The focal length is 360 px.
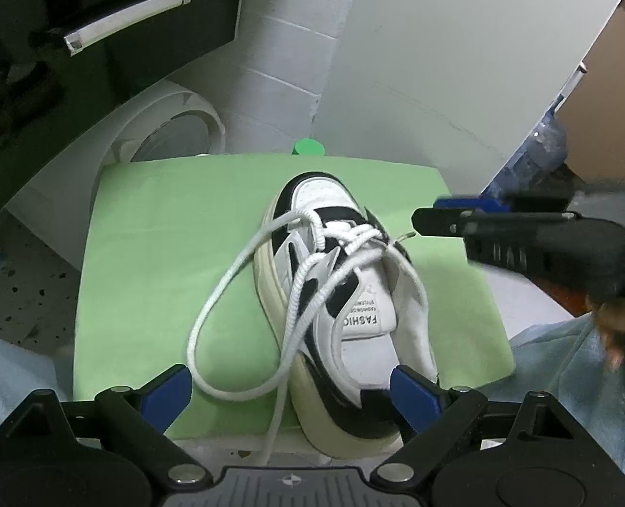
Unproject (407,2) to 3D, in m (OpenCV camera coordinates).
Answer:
(0.118, -0.307, 0.339)

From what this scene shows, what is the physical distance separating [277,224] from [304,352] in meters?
0.112

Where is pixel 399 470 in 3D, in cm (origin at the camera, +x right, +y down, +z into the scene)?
(1.7, 4.1, 5.7)

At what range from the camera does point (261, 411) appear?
267mm

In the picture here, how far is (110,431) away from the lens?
70 mm

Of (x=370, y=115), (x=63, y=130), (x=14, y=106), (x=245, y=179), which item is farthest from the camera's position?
(x=370, y=115)

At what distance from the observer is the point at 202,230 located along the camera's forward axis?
34.5 cm

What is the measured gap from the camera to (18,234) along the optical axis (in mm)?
596

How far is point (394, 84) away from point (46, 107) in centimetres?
40.9

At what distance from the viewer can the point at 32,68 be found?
7.20 inches

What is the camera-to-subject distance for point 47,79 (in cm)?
20.5

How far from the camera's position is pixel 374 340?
0.255 meters

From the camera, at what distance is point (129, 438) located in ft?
0.209

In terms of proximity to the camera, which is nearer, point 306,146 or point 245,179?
point 245,179

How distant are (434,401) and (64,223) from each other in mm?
538

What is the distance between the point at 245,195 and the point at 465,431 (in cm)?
34.5

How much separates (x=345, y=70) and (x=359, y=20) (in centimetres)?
8.1

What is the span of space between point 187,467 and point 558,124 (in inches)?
40.79

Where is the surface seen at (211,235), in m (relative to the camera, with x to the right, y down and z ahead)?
(-0.101, -0.019, 0.345)

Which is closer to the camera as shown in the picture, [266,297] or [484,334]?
[266,297]

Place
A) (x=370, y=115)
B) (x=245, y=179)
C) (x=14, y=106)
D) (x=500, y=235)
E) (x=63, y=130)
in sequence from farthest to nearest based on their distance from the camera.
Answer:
(x=370, y=115) → (x=245, y=179) → (x=63, y=130) → (x=14, y=106) → (x=500, y=235)

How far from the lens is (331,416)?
217 mm

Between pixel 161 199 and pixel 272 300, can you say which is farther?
pixel 161 199
